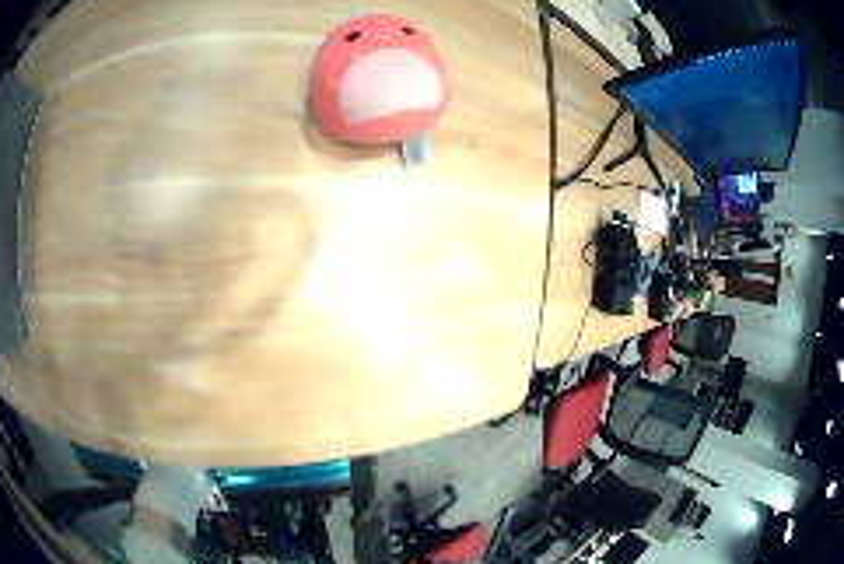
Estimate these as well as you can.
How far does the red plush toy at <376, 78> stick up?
3.6 in.
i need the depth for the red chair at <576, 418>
38.6 in.
